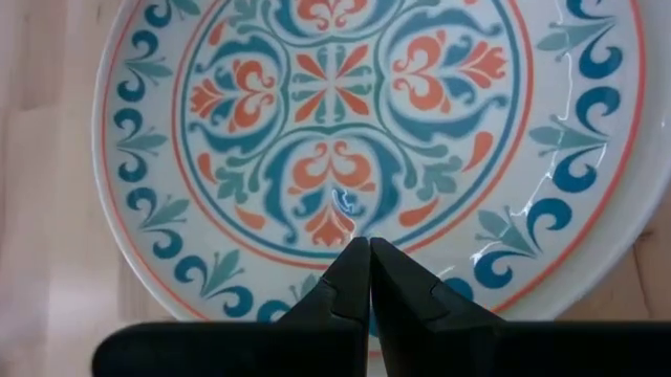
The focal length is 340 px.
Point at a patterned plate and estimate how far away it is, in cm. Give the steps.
Position in the image: (312, 122)
Edge pixels: (95, 160), (627, 160)
Apparent size = 627 - 95 = 532 px
Actual size ≈ 19.2 cm
Depth = focal length · actual size / apparent size = 340 · 19.2 / 532 = 12.3 cm
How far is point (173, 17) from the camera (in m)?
0.155
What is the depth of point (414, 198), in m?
0.118
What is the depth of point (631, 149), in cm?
9.6
